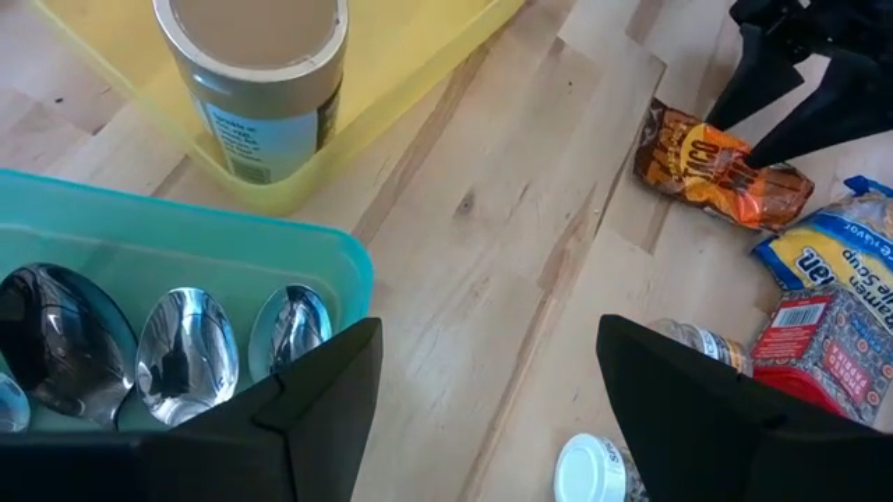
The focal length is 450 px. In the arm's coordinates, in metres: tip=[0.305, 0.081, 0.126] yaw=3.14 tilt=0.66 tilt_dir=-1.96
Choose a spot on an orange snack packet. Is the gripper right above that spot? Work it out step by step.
Orange snack packet: pixel (689, 165)
Where the gripper would land: (395, 355)
Gap right in the image: about 0.200 m
Gap up in the image: about 0.130 m
Image right, in the arm's axes = (cos(yaw), sin(yaw)) = (cos(3.14), sin(3.14)) = (-1.000, 0.002)
Image up, in the arm's axes = (-sin(yaw), cos(yaw)) = (-0.002, -1.000)
Move = gap right * image right + gap up * image up = 0.200 * (-1.000, 0.002) + 0.130 * (-0.002, -1.000) = (-0.200, -0.130) m
Goal = tip + move = (0.305, 0.081) + (-0.200, -0.130) = (0.105, -0.049) m
Length of the move = sqrt((-0.200)^2 + (-0.130)^2) = 0.239 m
Lined up (within 0.02 m)? 0.239 >= 0.02, so no
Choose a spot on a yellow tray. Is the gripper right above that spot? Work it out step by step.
Yellow tray: pixel (413, 36)
Where the gripper would land: (395, 355)
Gap right in the image: about 0.006 m
Gap up in the image: about 0.201 m
Image right, in the arm's axes = (cos(yaw), sin(yaw)) = (cos(3.14), sin(3.14)) = (-1.000, 0.002)
Image up, in the arm's axes = (-sin(yaw), cos(yaw)) = (-0.002, -1.000)
Move = gap right * image right + gap up * image up = 0.006 * (-1.000, 0.002) + 0.201 * (-0.002, -1.000) = (-0.006, -0.201) m
Goal = tip + move = (0.305, 0.081) + (-0.006, -0.201) = (0.299, -0.120) m
Length of the move = sqrt((-0.006)^2 + (-0.201)^2) = 0.201 m
Lined up (within 0.02 m)? 0.201 >= 0.02, so no
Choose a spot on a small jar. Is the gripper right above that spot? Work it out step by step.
Small jar: pixel (717, 343)
Where the gripper would land: (395, 355)
Gap right in the image: about 0.179 m
Gap up in the image: about 0.006 m
Image right, in the arm's axes = (cos(yaw), sin(yaw)) = (cos(3.14), sin(3.14)) = (-1.000, 0.002)
Image up, in the arm's axes = (-sin(yaw), cos(yaw)) = (-0.002, -1.000)
Move = gap right * image right + gap up * image up = 0.179 * (-1.000, 0.002) + 0.006 * (-0.002, -1.000) = (-0.179, -0.006) m
Goal = tip + move = (0.305, 0.081) + (-0.179, -0.006) = (0.126, 0.075) m
Length of the move = sqrt((-0.179)^2 + (-0.006)^2) = 0.179 m
Lined up (within 0.02 m)? 0.179 >= 0.02, so no
